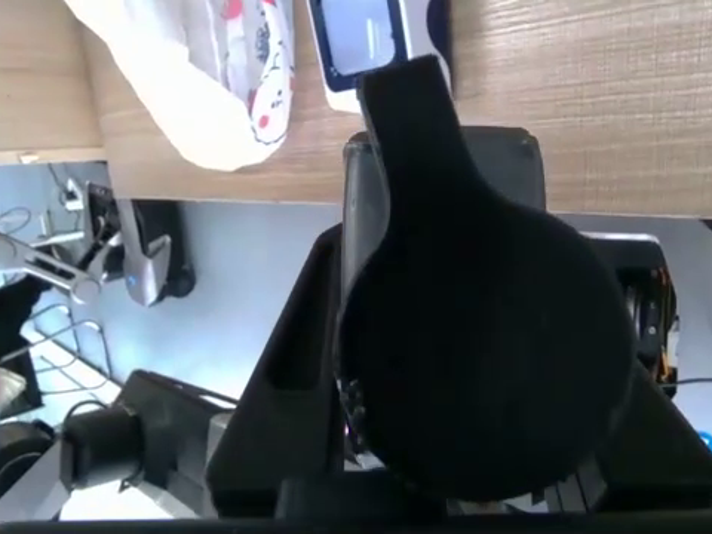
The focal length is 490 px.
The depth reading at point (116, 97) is 0.765 m.
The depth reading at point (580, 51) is 0.323 m.
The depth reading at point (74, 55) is 0.803 m.
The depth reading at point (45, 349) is 3.304 m.
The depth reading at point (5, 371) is 2.705 m.
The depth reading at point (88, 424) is 0.551 m.
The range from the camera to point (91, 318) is 3.048 m.
